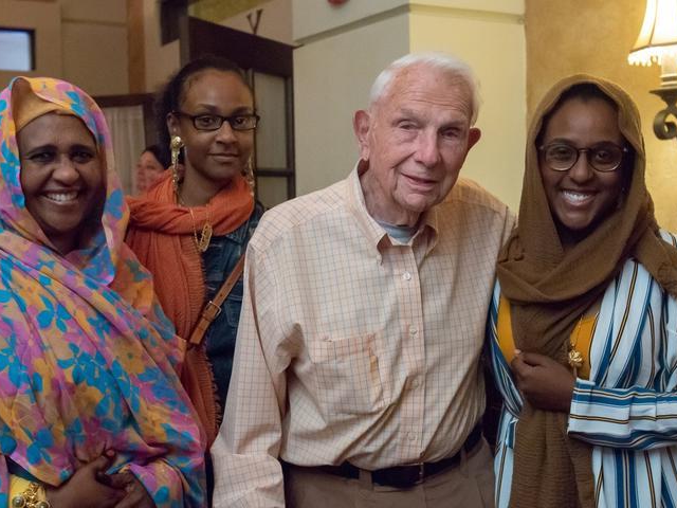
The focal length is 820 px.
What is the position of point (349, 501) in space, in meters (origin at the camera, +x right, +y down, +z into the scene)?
(0.02, 0.54, 1.80)

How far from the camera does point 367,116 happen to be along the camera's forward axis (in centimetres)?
189

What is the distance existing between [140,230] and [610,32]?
147 centimetres

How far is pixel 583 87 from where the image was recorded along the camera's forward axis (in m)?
1.69

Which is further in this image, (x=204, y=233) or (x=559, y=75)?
(x=559, y=75)

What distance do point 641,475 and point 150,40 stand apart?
566 cm

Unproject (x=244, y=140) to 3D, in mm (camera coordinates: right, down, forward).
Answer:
(-259, -314, 2273)

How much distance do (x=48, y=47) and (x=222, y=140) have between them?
190 inches

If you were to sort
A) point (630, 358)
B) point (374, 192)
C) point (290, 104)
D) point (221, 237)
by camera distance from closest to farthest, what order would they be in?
point (630, 358)
point (374, 192)
point (221, 237)
point (290, 104)

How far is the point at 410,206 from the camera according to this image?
5.78ft

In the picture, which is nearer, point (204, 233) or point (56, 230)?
point (56, 230)

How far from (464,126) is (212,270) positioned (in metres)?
0.79

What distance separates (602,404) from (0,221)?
1299 millimetres

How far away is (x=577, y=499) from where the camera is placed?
169 centimetres

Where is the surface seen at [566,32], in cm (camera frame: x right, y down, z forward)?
(71, -69, 256)

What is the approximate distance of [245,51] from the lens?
365 centimetres

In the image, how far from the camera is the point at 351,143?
2795 mm

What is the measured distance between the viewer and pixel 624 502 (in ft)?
5.26

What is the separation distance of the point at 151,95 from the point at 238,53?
2.48m

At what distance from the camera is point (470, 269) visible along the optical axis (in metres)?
1.91

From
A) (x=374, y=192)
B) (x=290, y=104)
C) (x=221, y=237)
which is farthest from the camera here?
(x=290, y=104)

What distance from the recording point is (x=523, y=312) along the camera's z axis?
68.2 inches

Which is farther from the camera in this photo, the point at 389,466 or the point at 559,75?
the point at 559,75
